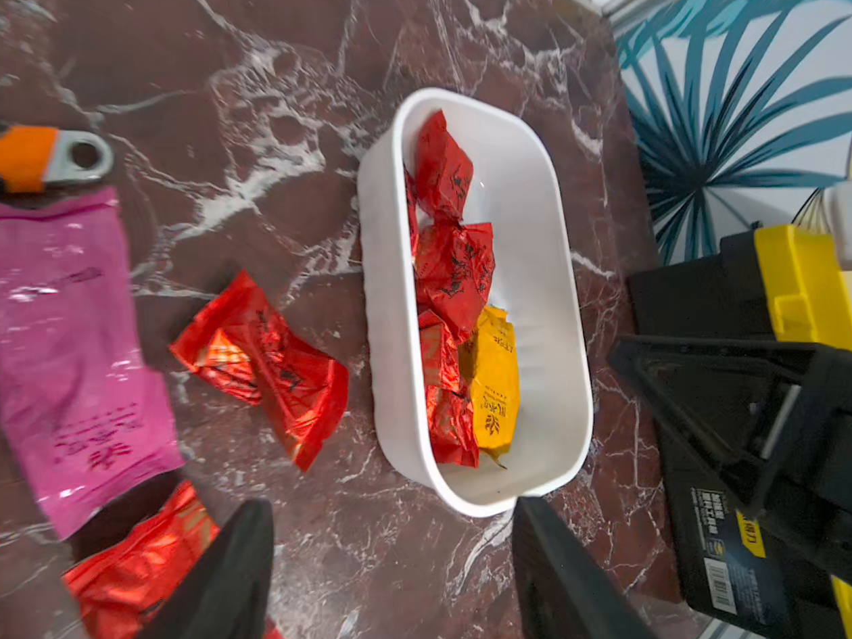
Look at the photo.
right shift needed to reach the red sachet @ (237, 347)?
no
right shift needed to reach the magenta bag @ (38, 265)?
no
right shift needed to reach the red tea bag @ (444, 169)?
yes
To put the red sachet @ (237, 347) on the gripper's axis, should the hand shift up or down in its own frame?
Go down.
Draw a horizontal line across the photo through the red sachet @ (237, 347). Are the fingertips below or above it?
The fingertips appear below the red sachet @ (237, 347) in the photo.
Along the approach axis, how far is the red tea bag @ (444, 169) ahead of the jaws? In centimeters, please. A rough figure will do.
That'd be 23 cm.
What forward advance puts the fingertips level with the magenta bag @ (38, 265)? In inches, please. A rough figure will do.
4 in more.
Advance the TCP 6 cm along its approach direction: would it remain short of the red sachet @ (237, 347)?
yes
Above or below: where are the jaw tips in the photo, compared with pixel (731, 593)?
The jaw tips appear above pixel (731, 593) in the photo.
